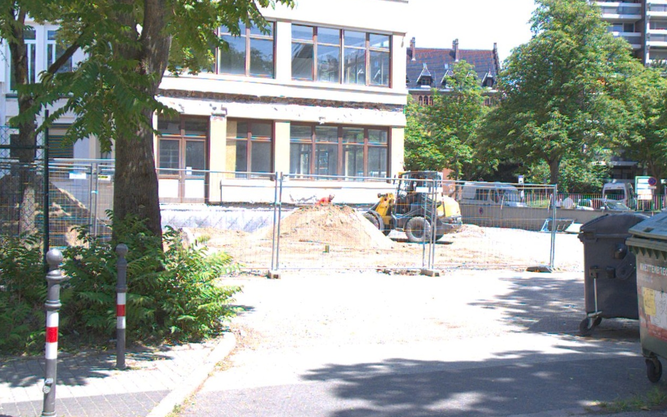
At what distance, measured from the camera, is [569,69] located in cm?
5145

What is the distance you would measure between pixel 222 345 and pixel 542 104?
4665 centimetres

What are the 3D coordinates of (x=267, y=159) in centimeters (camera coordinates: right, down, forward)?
(-298, -215, 3938)

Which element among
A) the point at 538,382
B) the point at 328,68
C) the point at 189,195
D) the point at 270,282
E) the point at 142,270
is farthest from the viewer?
the point at 328,68

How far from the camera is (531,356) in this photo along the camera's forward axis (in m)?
8.69

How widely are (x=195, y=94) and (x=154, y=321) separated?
2831 centimetres

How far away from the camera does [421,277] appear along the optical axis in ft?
59.2

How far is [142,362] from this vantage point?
314 inches

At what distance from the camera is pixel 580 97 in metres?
50.5

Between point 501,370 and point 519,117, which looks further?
point 519,117

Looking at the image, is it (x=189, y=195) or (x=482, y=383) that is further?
(x=189, y=195)

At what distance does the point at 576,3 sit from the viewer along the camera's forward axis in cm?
5092

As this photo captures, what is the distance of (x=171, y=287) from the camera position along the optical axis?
9185 millimetres

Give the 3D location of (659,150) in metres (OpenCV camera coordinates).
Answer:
(23.68, -4.04, 61.17)

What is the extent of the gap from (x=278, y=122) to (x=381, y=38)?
7425 mm

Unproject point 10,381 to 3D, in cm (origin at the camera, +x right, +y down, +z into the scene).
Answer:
(-260, 133, 714)

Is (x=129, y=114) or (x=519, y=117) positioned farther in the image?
(x=519, y=117)

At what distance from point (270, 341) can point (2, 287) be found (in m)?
2.82

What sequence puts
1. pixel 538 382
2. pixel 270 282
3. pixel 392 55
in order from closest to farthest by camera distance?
pixel 538 382 < pixel 270 282 < pixel 392 55

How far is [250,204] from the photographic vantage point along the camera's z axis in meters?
37.3

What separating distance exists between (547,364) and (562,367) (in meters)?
0.19

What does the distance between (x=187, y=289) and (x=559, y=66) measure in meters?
44.8

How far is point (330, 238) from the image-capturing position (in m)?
27.9
